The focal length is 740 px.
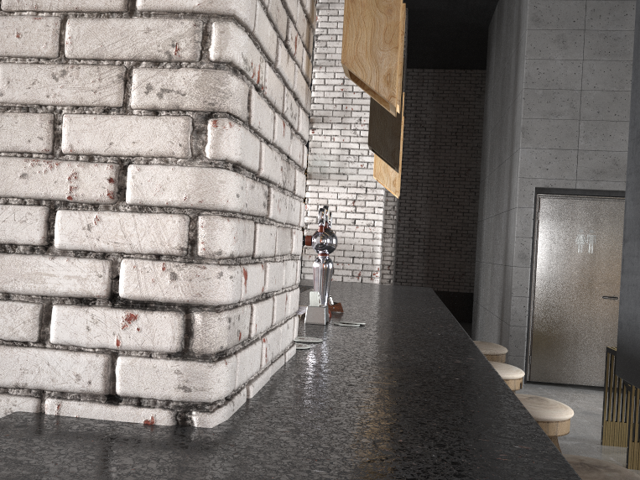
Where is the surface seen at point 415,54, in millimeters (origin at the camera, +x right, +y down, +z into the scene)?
(1773, -3438, 13934)

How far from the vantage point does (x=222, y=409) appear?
3.53 feet

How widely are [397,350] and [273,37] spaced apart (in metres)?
0.98

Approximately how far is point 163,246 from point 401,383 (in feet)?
2.11

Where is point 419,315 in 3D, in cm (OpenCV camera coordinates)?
(41, 31, 308)

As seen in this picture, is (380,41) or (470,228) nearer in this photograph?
(380,41)

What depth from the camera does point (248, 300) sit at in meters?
1.24

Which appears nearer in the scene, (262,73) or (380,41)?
(262,73)

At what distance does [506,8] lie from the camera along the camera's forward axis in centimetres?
983

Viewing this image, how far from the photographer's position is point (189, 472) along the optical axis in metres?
0.83

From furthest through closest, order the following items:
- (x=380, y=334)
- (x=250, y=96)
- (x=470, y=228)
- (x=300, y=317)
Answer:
1. (x=470, y=228)
2. (x=300, y=317)
3. (x=380, y=334)
4. (x=250, y=96)

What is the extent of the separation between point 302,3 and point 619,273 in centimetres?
711

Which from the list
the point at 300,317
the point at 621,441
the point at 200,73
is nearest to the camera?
the point at 200,73

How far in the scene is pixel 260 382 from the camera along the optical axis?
133 cm

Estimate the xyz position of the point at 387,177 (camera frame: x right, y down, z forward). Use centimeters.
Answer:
(32, -30, 361)

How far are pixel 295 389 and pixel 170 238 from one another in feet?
1.47

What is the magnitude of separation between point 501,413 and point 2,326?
2.65 ft

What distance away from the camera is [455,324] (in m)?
2.80

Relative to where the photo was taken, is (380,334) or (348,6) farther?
(380,334)

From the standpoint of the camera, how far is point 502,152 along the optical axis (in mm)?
9409

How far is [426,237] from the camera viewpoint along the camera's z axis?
14882mm

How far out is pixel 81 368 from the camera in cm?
105

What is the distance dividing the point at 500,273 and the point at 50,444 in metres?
8.39
